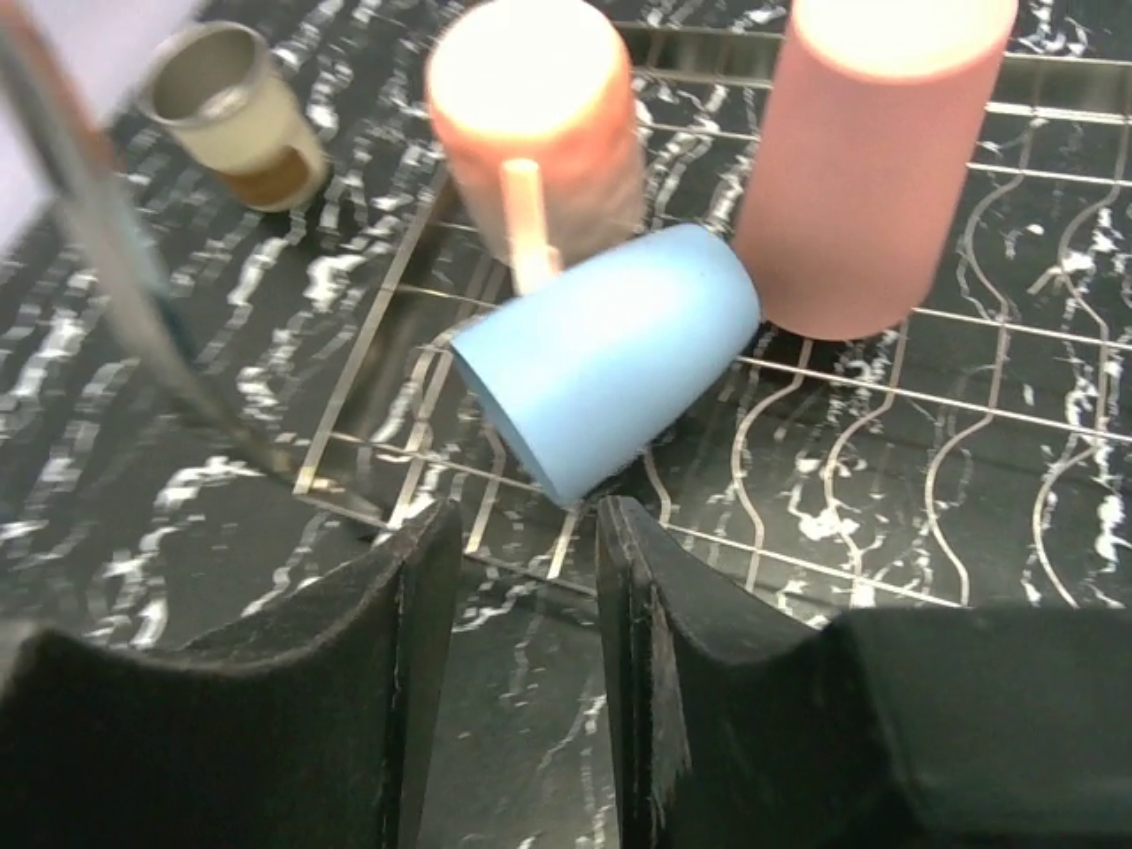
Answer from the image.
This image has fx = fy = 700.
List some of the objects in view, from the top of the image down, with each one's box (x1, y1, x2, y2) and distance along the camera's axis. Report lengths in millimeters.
1. beige cup: [424, 0, 646, 294], 260 mm
2. beige cup: [140, 21, 329, 212], 419 mm
3. metal wire dish rack: [295, 25, 1132, 626], 319 mm
4. blue plastic cup: [453, 225, 761, 508], 231 mm

